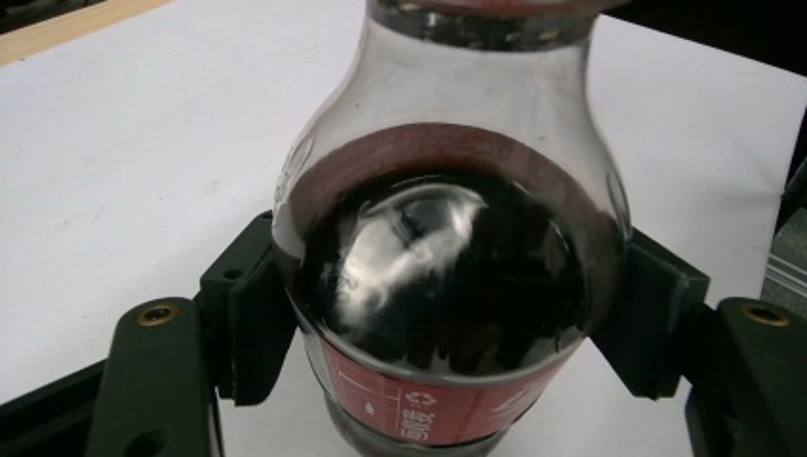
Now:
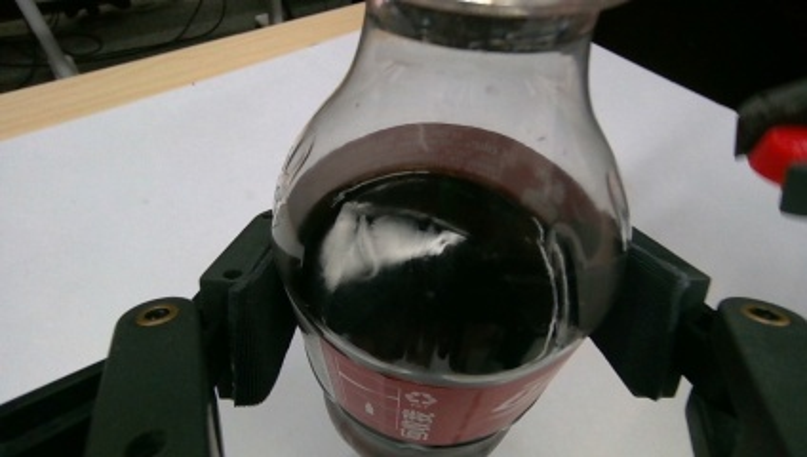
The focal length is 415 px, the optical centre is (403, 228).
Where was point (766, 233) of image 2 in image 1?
[628, 117]
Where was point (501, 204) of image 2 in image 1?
moved
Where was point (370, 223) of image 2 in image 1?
moved
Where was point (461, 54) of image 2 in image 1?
moved
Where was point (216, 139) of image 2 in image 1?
[51, 111]
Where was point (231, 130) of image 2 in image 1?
[69, 100]
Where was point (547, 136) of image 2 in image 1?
moved
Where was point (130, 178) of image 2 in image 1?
out of view
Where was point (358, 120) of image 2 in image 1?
moved
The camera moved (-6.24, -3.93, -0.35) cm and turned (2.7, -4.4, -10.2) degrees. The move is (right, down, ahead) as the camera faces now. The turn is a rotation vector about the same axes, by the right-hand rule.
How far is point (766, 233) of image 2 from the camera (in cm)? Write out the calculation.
In image 1: (628, 117)
Lens distortion: small
Corrected for the turn = (628, 117) rotated by (-2.7, 4.4, 10.2) degrees = (684, 179)
Disparity in x = 684 - 766 = -82 px
Pixels from centre = 684 - 403 = 281 px
Depth = (focal length * move right - pixels from centre * move ahead) / disparity = (415 * (-6.24) - 281 * (-0.35)) / (-82) = (-2589.6 - (-98.35)) / (-82) = -2491.25 / (-82) = 30.4 cm
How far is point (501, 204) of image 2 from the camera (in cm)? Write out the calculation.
In image 1: it moved, so can't triangulate
Estimated depth: about 6.5 cm
